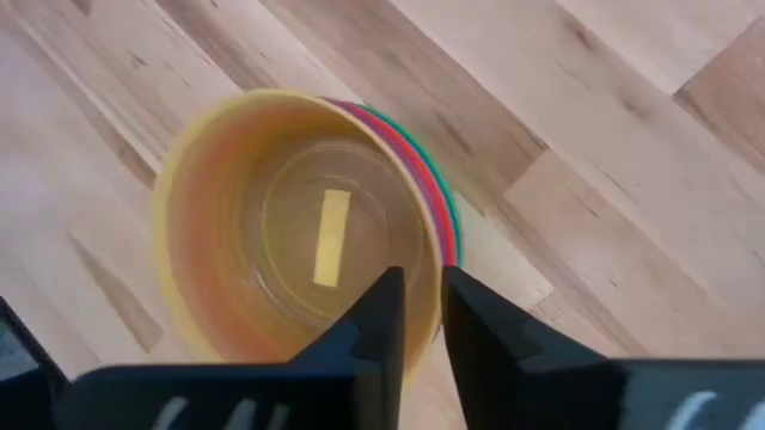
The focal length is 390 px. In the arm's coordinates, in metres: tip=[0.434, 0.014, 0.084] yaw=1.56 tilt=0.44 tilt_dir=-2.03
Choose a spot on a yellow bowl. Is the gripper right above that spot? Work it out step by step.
Yellow bowl: pixel (291, 208)
Spot straight below the gripper: (483, 224)
Gap right in the picture ≈ -0.068 m
Gap up in the picture ≈ 0.012 m
Picture right, in the arm's axes = (cos(yaw), sin(yaw)) = (cos(1.56), sin(1.56)) = (0.011, 1.000)
Picture up, in the arm's axes = (-sin(yaw), cos(yaw)) = (-1.000, 0.011)
Move = gap right · picture right + gap up · picture up = -0.068 · (0.011, 1.000) + 0.012 · (-1.000, 0.011) = (-0.013, -0.068) m
Target = tip + move = (0.434, 0.014) + (-0.013, -0.068) = (0.421, -0.054) m
Distance to move = √((-0.013)² + (-0.068)²) = 0.069 m
Lined up (within 0.02 m)? 0.069 ≥ 0.02, so no
